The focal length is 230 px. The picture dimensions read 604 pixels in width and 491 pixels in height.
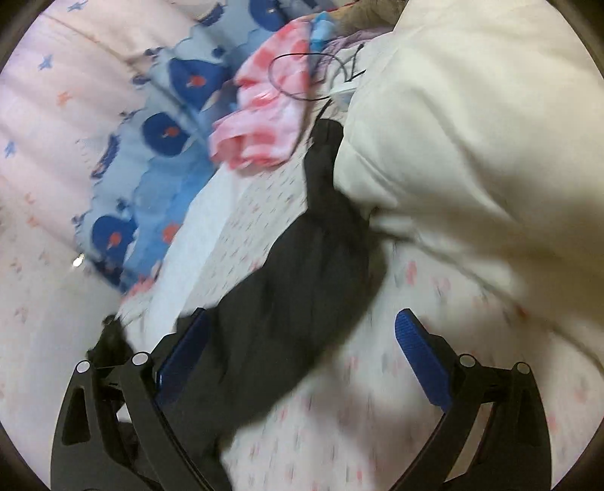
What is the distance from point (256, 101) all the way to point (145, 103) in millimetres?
488

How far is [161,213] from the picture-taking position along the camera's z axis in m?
0.77

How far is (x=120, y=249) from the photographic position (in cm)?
75.9

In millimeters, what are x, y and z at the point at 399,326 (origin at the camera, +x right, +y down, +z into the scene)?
(49, 39, 102)

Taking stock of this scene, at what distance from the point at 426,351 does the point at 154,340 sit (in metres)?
0.70

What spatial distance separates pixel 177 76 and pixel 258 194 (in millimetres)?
536

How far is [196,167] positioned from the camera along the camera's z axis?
2.514 feet

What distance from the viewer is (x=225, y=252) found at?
355mm

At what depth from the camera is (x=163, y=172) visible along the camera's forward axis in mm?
720

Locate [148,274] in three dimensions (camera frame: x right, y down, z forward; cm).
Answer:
(-63.3, 11.2, 83.1)

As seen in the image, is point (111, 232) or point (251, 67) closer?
point (251, 67)

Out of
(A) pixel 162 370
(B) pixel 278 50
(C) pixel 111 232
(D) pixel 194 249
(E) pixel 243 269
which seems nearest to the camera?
(A) pixel 162 370

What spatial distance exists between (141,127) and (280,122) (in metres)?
0.63

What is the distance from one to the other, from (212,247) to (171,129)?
59.2cm

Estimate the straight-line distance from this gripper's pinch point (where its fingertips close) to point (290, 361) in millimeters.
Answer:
61

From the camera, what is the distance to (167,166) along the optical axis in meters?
0.72

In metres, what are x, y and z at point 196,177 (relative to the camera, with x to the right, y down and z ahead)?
(-0.380, -0.261, 0.775)

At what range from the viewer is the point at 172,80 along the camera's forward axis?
1.563 ft

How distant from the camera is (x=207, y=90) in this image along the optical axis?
0.55 metres

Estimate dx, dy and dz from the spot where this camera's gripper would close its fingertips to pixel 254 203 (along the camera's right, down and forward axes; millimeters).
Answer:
(-70, -106, 225)

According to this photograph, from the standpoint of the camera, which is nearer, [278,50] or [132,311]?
[278,50]

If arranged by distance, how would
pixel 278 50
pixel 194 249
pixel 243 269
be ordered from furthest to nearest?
pixel 194 249
pixel 278 50
pixel 243 269

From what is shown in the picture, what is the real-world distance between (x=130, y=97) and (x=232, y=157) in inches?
20.26

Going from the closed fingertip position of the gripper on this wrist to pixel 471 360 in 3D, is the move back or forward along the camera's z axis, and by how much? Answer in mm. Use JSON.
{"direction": "back", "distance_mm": 71}

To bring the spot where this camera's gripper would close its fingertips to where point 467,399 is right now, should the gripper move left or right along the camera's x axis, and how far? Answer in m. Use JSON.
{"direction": "right", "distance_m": 0.049}

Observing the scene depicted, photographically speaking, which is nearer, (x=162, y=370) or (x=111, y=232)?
(x=162, y=370)

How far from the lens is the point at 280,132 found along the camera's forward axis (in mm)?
366
